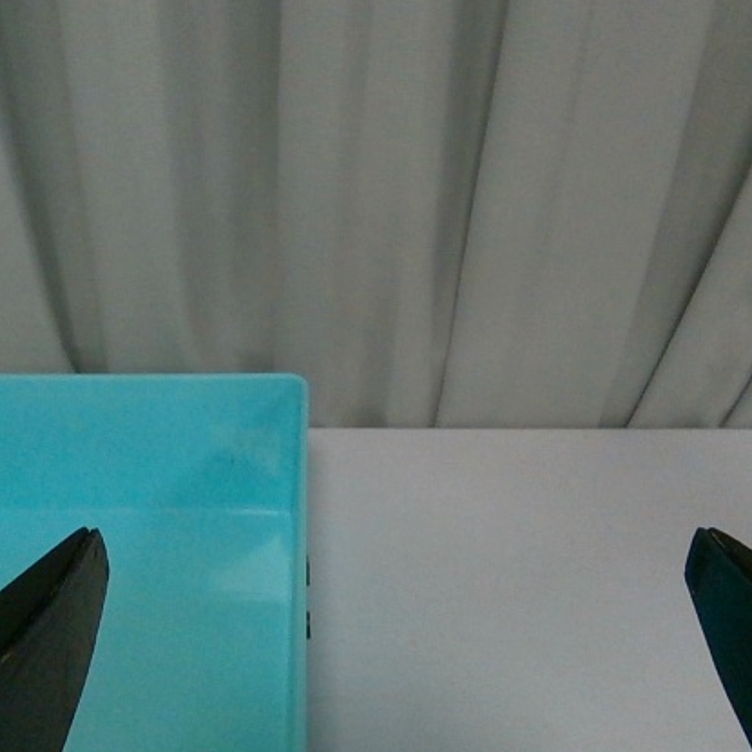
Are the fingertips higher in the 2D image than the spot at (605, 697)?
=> Yes.
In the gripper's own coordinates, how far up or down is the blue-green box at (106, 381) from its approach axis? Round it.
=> 15cm down.
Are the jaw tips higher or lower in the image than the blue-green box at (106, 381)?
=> Lower.
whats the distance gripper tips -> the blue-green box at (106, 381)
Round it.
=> About 36cm.
